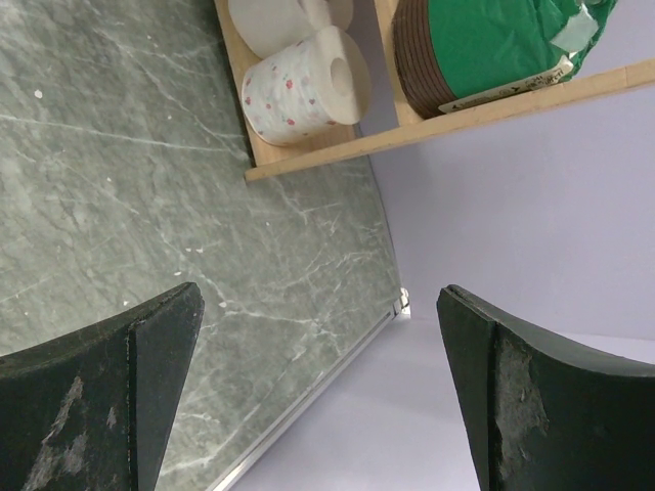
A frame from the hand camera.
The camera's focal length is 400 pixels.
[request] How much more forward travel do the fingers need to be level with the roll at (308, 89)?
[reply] 30.7 cm.
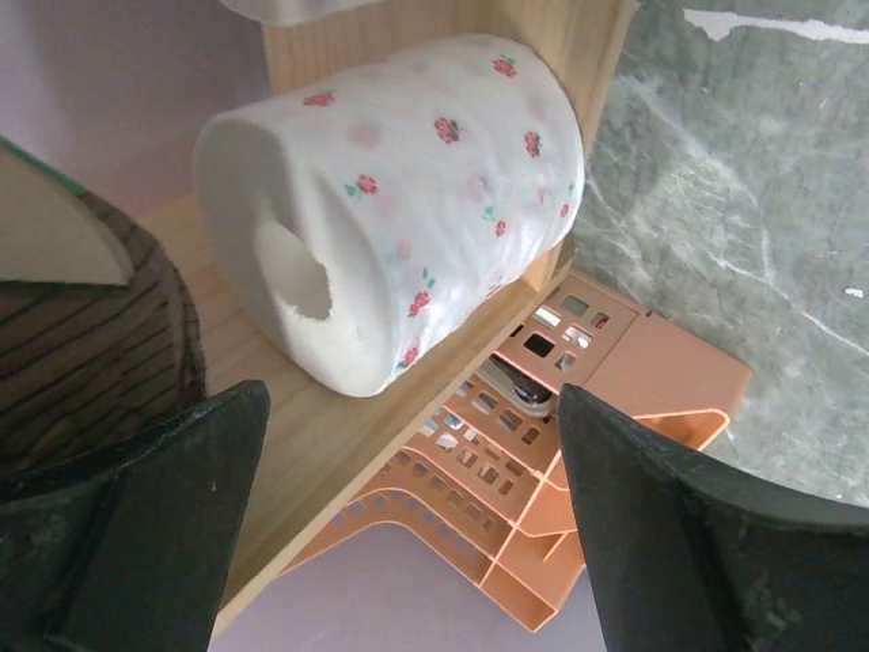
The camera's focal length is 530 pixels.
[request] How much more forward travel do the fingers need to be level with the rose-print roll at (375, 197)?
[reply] 4.1 cm.
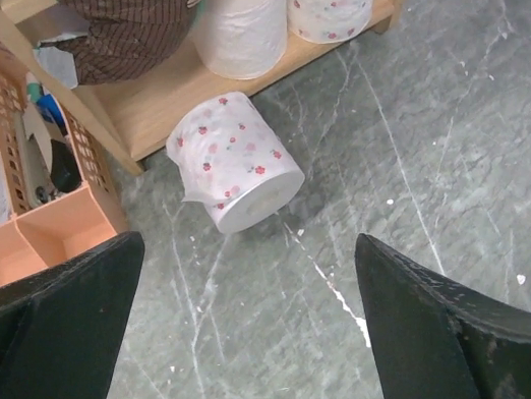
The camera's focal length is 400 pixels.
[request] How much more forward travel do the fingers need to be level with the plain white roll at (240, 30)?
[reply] 30.1 cm.
